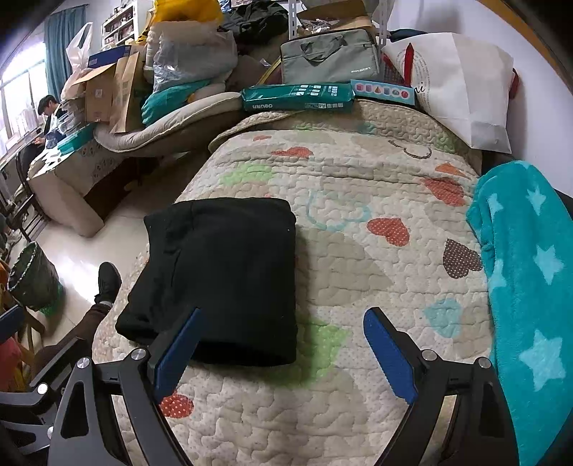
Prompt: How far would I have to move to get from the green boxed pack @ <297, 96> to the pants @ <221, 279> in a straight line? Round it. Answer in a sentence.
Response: The Euclidean distance from the green boxed pack @ <297, 96> to the pants @ <221, 279> measures 56 centimeters.

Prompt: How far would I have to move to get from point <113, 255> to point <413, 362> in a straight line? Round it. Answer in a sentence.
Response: The Euclidean distance from point <113, 255> to point <413, 362> measures 104 centimeters.

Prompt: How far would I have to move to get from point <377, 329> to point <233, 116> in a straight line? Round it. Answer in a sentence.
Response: The Euclidean distance from point <377, 329> to point <233, 116> measures 67 centimeters.

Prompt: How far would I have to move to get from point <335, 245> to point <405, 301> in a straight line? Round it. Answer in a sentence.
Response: The Euclidean distance from point <335, 245> to point <405, 301> measures 11 centimeters.

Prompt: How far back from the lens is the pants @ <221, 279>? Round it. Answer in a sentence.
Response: The z-distance from the camera to the pants @ <221, 279> is 17 centimeters.

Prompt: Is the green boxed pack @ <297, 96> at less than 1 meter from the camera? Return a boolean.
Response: True

